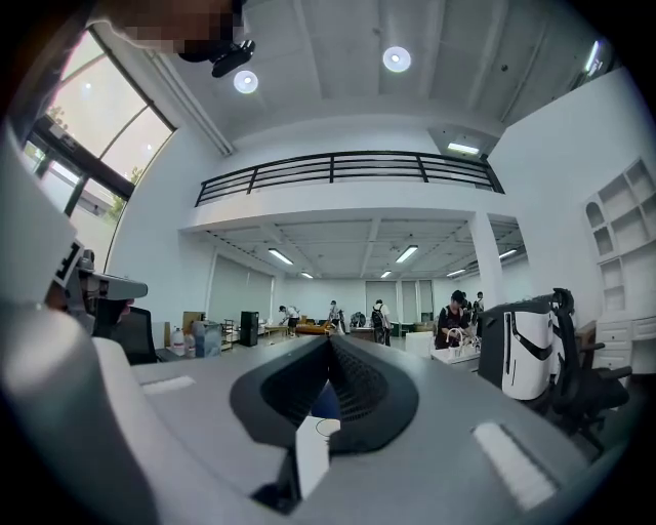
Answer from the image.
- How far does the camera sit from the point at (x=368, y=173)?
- Approx. 2.16 m
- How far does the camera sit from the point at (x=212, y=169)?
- Approx. 2.97 m
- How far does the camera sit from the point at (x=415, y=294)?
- Approx. 6.05 m
